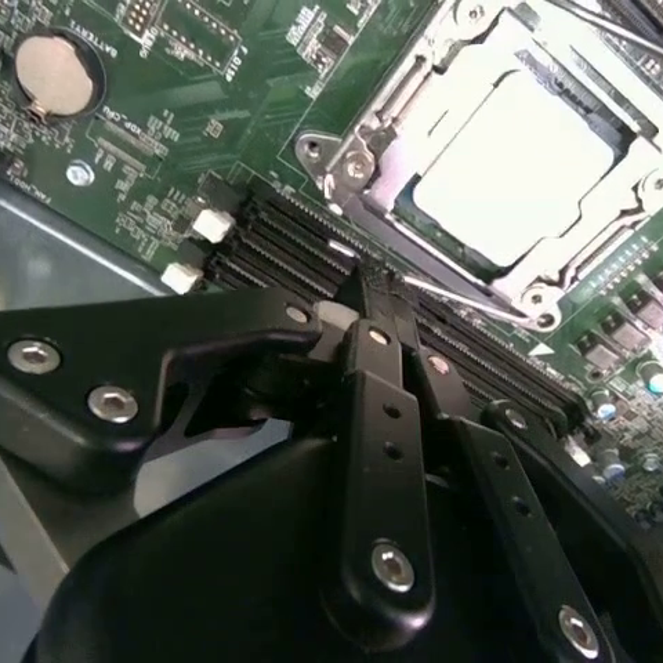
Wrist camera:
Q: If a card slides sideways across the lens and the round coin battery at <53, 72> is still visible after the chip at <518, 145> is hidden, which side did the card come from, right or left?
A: Right
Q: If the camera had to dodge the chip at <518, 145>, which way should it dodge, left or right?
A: Left
